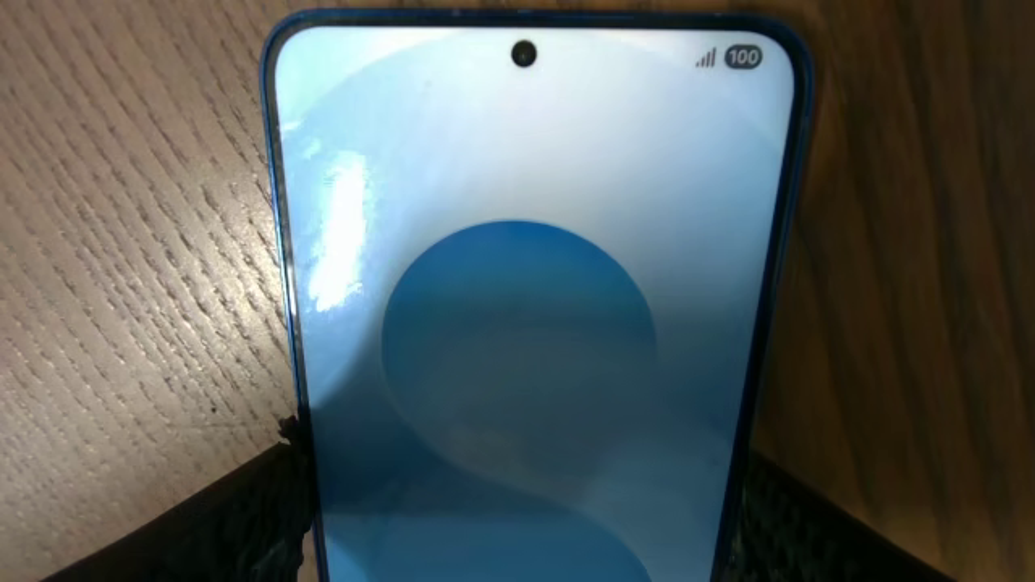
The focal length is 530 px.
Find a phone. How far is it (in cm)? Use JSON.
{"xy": [534, 160], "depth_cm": 7.4}
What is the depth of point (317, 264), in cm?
8.1
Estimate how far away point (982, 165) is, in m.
0.08
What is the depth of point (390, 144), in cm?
7.5
